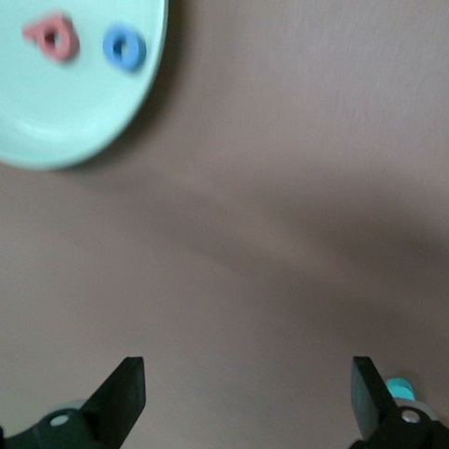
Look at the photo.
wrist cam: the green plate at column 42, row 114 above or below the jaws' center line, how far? Up by 0.131 m
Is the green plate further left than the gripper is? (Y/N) Y
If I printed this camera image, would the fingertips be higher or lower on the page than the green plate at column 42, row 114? Lower
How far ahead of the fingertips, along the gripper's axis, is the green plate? 0.087 m
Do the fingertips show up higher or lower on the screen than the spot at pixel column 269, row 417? Higher
